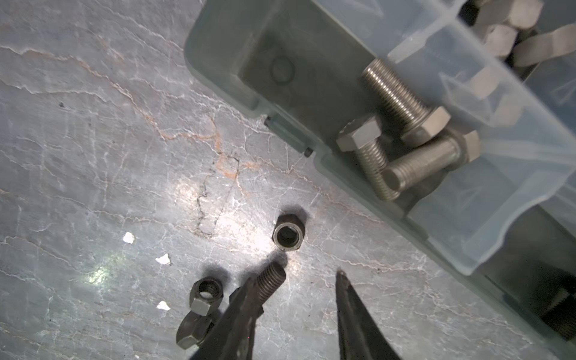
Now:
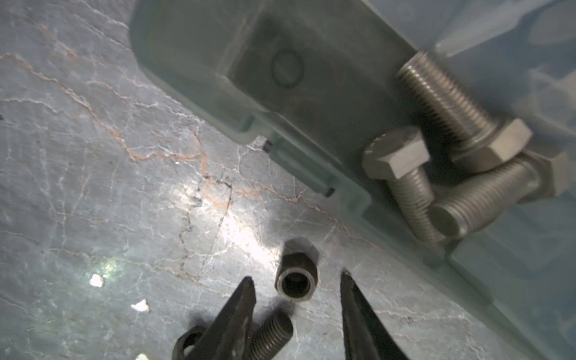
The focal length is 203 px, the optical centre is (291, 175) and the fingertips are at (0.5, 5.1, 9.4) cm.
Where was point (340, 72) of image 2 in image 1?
[321, 73]
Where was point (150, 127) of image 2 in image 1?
[177, 113]
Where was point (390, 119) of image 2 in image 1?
[359, 108]
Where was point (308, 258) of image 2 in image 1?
[298, 218]
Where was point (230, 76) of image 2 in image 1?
[240, 76]
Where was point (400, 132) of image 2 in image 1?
[364, 116]
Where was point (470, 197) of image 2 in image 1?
[409, 161]
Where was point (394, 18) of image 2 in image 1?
[360, 35]
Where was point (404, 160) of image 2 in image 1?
[363, 135]
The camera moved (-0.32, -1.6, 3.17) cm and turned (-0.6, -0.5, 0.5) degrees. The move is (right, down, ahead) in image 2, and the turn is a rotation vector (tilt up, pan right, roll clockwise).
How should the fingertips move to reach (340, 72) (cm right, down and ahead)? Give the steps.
Match in image 1: (321, 73)
Lens distortion: small
With the camera's turn undone = (321, 73) rotated by (0.6, 0.5, -0.5) degrees = (322, 70)
Disparity in x = 322 - 340 = -18 px
Pixels from centre = 322 - 291 = 31 px
Depth = (focal length × move right - pixels from centre × move ahead) / disparity = (203 × (-0.32) - 31 × 3.17) / (-18) = (-64.96 - 98.27) / (-18) = -163.23 / (-18) = 9.1 cm
Right of the camera ≈ 2.2 cm
Down from the camera ≈ -4.3 cm
Offset = (right, down, depth) - fingertips = (2.2, -4.3, 9.1) - (0.5, 5.1, 9.4) = (1.7, -9.4, -0.3) cm
Between the fingers? no
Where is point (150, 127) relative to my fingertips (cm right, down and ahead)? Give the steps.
Match in image 1: (177, 113)
Lens distortion: small
With the camera's turn undone = (177, 113) rotated by (0.6, 0.5, -0.5) degrees = (178, 112)
Disparity in x = 178 - 150 = 28 px
Pixels from centre = 178 - 291 = -113 px
Depth = (focal length × move right - pixels from centre × move ahead) / disparity = (203 × (-0.32) - (-113) × 3.17) / 28 = (-64.96 - (-358.21)) / 28 = 293.25 / 28 = 10.5 cm
Right of the camera ≈ -7.3 cm
Down from the camera ≈ -2.3 cm
Offset = (right, down, depth) - fingertips = (-7.3, -2.3, 10.5) - (0.5, 5.1, 9.4) = (-7.8, -7.4, 1.1) cm
Between the fingers? no
